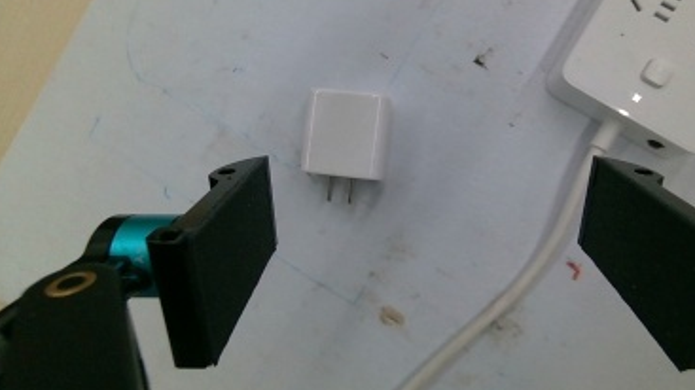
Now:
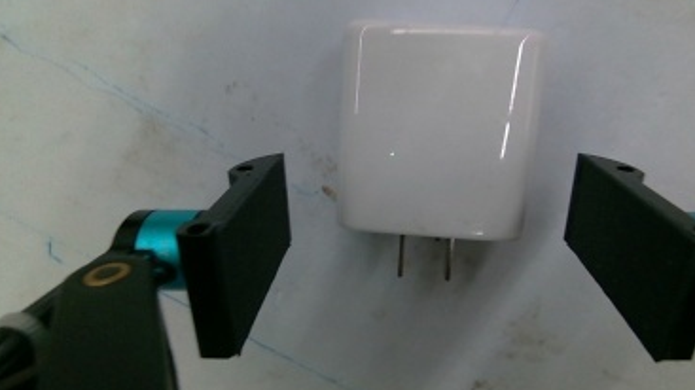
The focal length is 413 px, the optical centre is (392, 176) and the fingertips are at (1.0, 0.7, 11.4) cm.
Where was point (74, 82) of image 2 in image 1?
[191, 111]
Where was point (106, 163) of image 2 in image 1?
[199, 149]
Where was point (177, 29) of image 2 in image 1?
[240, 90]
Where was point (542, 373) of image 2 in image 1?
[405, 269]
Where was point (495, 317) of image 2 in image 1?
[380, 234]
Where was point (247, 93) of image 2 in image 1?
[268, 119]
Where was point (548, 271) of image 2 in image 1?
[407, 210]
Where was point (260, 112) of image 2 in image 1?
[274, 128]
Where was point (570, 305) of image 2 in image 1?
[419, 230]
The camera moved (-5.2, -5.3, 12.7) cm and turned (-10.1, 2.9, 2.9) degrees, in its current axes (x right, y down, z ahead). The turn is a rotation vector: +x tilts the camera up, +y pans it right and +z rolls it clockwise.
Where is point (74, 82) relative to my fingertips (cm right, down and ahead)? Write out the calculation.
Same point in image 1: (191, 111)
Lens distortion: small
With the camera's turn undone = (191, 111) rotated by (10.1, -2.9, -2.9) degrees = (150, 42)
Shift in x = 150 − 74 = 76 px
Pixels from centre = 150 − 392 = -242 px
Depth = (focal length × move right − pixels from centre × move ahead) / shift = (413 × (-5.2) − (-242) × 12.7) / 76 = (-2147.6 − (-3073.4)) / 76 = 925.8 / 76 = 12.2 cm
Right of the camera = (x − centre x) × depth / focal length = (74 − 392) × 12.2 / 413 = -9.4 cm
Down from the camera = (y − centre y) × depth / focal length = (82 − 176) × 12.2 / 413 = -2.8 cm
Offset = (right, down, depth) − fingertips = (-9.4, -2.8, 12.2) − (1.0, 0.7, 11.4) = (-10.4, -3.5, 0.8) cm
If I closed now, would that point be between the fingertips? no
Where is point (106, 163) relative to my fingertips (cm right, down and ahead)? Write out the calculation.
Same point in image 1: (199, 149)
Lens distortion: small
With the camera's turn undone = (199, 149) rotated by (10.1, -2.9, -2.9) degrees = (164, 84)
Shift in y = 84 − 163 = -79 px
Pixels from centre = 84 − 176 = -92 px
Depth = (focal length × move down − pixels from centre × move ahead) / shift = (413 × (-5.3) − (-92) × 12.7) / (-79) = (-2188.9 − (-1168.4)) / (-79) = -1020.5 / (-79) = 12.9 cm
Right of the camera = (x − centre x) × depth / focal length = (106 − 392) × 12.9 / 413 = -8.9 cm
Down from the camera = (y − centre y) × depth / focal length = (163 − 176) × 12.9 / 413 = -0.4 cm
Offset = (right, down, depth) − fingertips = (-8.9, -0.4, 12.9) − (1.0, 0.7, 11.4) = (-9.9, -1.1, 1.5) cm
If I closed now, would that point be between the fingertips? no
